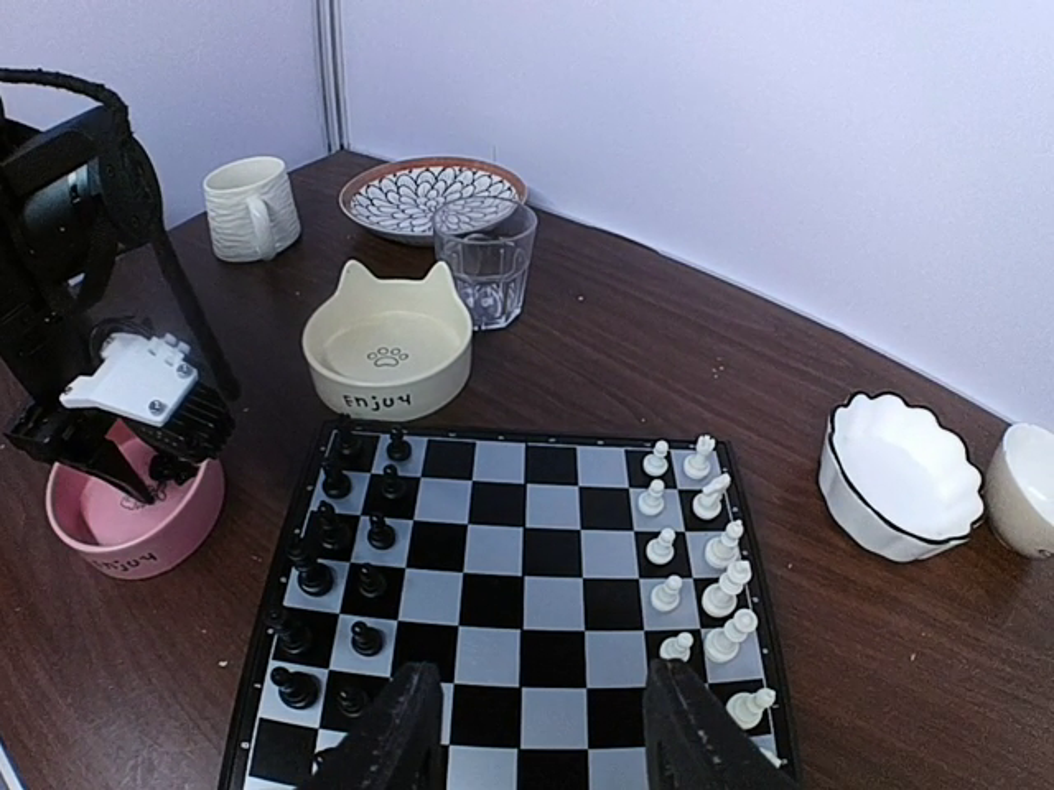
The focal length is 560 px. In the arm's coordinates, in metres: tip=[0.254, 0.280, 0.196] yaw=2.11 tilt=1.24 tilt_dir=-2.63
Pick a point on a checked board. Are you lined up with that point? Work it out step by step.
Checked board: at (521, 576)
Spot straight below the gripper: below the picture
Gap right in the picture: about -0.002 m
Gap up in the picture: about 0.116 m
Picture right, in the arm's axes = (cos(yaw), sin(yaw)) = (cos(2.11), sin(2.11)) = (-0.513, 0.858)
Picture up, in the arm's axes = (-sin(yaw), cos(yaw)) = (-0.858, -0.513)
Move = gap right * picture right + gap up * picture up = -0.002 * (-0.513, 0.858) + 0.116 * (-0.858, -0.513) = (-0.099, -0.061) m
New position = tip + move = (0.254, 0.280) + (-0.099, -0.061) = (0.155, 0.219) m
Length of the move = sqrt((-0.099)^2 + (-0.061)^2) = 0.116 m
Lined up (within 0.02 m)? 0.116 >= 0.02, so no
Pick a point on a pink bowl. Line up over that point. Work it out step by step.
Pink bowl: at (96, 534)
Spot straight below the gripper: below the picture
Gap right in the picture: about -0.282 m
Gap up in the picture: about 0.115 m
Picture right, in the arm's axes = (cos(yaw), sin(yaw)) = (cos(2.11), sin(2.11)) = (-0.513, 0.858)
Picture up, in the arm's axes = (-sin(yaw), cos(yaw)) = (-0.858, -0.513)
Move = gap right * picture right + gap up * picture up = -0.282 * (-0.513, 0.858) + 0.115 * (-0.858, -0.513) = (0.046, -0.301) m
New position = tip + move = (0.254, 0.280) + (0.046, -0.301) = (0.300, -0.021) m
Length of the move = sqrt(0.046^2 + (-0.301)^2) = 0.304 m
Lined up before the move (within 0.02 m)? 0.304 >= 0.02, so no
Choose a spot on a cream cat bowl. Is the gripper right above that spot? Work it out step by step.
Cream cat bowl: at (389, 341)
Spot straight below the gripper: below the picture
Gap right in the picture: about -0.108 m
Gap up in the picture: about 0.316 m
Picture right, in the arm's axes = (cos(yaw), sin(yaw)) = (cos(2.11), sin(2.11)) = (-0.513, 0.858)
Picture up, in the arm's axes = (-sin(yaw), cos(yaw)) = (-0.858, -0.513)
Move = gap right * picture right + gap up * picture up = -0.108 * (-0.513, 0.858) + 0.316 * (-0.858, -0.513) = (-0.216, -0.255) m
New position = tip + move = (0.254, 0.280) + (-0.216, -0.255) = (0.038, 0.025) m
Length of the move = sqrt((-0.216)^2 + (-0.255)^2) = 0.334 m
Lined up (within 0.02 m)? 0.334 >= 0.02, so no
